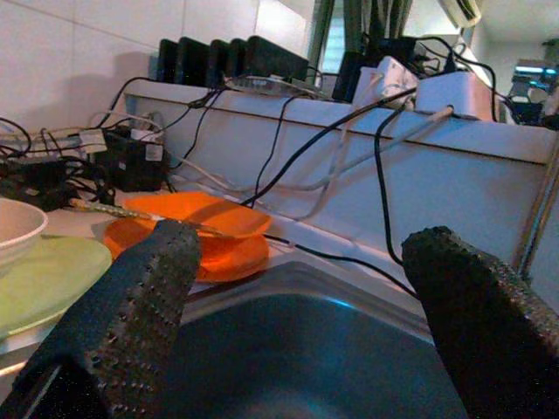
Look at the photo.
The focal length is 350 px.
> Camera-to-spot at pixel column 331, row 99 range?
57.9 centimeters
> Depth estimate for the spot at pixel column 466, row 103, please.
37.9 centimeters
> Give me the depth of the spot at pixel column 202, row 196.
55.5 centimeters
